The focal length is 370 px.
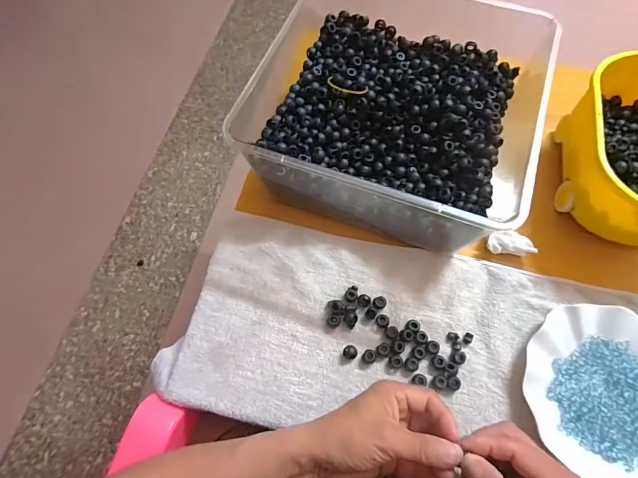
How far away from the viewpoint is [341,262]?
46.4cm

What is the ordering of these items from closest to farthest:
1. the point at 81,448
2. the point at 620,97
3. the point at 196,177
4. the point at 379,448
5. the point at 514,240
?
the point at 379,448
the point at 514,240
the point at 620,97
the point at 81,448
the point at 196,177

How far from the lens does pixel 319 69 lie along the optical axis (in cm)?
47.9

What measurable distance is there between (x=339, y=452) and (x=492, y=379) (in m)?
0.20

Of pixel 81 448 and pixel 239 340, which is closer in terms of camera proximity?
pixel 239 340

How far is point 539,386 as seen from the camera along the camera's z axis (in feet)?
1.26

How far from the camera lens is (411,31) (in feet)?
4.55

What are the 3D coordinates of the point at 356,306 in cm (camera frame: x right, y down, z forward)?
(4.3, 8.0, 43.7)

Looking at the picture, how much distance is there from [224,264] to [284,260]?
0.244 ft

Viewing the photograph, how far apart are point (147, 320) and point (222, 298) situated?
59.1 cm

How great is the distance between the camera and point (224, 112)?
1234mm

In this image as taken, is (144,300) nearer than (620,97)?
No

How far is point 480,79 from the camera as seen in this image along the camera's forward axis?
0.47 metres

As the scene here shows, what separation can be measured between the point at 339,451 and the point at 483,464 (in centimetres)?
11.2

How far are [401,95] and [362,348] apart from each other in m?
0.31

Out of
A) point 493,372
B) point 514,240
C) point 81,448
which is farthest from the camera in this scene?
point 81,448

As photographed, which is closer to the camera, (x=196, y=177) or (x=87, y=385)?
(x=87, y=385)

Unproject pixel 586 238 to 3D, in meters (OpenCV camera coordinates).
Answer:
(0.363, 0.000, 0.508)

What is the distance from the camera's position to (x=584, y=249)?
1.678 ft

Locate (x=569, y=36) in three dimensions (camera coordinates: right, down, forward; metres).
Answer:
(0.900, -0.729, 1.340)

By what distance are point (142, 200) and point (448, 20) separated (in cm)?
119.0

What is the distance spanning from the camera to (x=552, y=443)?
36.4cm

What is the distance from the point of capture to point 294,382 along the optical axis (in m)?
0.41
